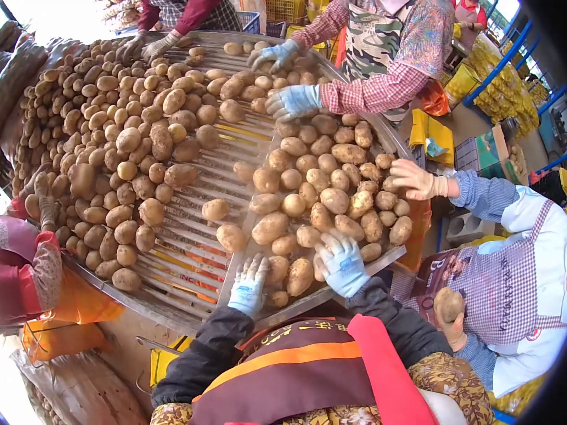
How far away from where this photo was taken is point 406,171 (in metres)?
0.522

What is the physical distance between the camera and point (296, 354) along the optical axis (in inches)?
9.16

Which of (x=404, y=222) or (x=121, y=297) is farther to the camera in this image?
(x=404, y=222)

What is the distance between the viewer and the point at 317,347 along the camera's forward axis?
24.4 cm

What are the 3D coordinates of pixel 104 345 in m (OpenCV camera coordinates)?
(-1.267, 0.998, 0.948)

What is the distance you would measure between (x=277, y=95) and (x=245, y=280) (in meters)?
0.466

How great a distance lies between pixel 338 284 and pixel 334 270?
0.107 feet

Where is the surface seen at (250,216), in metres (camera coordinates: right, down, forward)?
(-0.082, 0.009, 0.539)

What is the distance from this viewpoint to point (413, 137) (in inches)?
48.49

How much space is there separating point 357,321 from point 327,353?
0.081m

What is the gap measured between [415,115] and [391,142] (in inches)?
38.74

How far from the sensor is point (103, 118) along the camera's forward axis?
18.55 inches

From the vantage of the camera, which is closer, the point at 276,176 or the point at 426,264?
the point at 276,176

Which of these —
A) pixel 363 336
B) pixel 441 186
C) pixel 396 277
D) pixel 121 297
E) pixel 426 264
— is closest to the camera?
pixel 363 336

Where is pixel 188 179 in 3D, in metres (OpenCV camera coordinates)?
(-0.236, -0.082, 0.504)

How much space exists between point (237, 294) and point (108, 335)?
5.071ft

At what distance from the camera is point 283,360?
0.223 metres

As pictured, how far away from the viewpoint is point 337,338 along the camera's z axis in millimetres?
269

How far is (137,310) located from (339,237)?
50.9 centimetres

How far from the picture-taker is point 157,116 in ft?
1.668

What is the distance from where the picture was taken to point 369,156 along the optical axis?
0.621 m

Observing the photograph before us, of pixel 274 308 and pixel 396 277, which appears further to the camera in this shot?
pixel 396 277

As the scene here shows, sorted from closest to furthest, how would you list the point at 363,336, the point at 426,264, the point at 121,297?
the point at 363,336, the point at 121,297, the point at 426,264
